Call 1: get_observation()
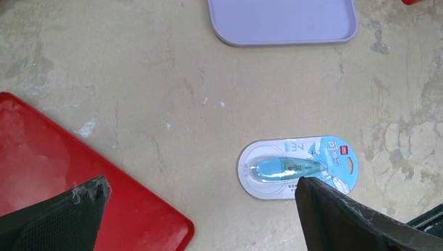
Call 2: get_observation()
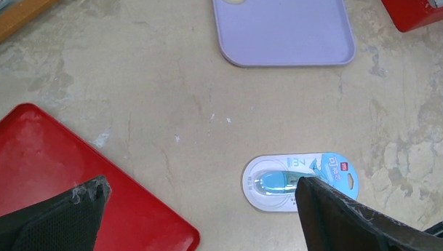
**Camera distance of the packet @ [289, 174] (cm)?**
38.7 centimeters

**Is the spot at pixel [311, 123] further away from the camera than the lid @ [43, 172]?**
yes

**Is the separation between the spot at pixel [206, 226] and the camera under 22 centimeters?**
no

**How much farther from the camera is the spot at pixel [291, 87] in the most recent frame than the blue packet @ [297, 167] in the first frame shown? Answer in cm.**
7.3 centimeters

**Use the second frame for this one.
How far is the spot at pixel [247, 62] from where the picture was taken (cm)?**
42.9 centimeters

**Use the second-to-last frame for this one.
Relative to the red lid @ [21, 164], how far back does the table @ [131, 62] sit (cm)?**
5.2 centimeters

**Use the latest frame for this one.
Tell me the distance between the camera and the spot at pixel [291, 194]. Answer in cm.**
39.5 centimeters

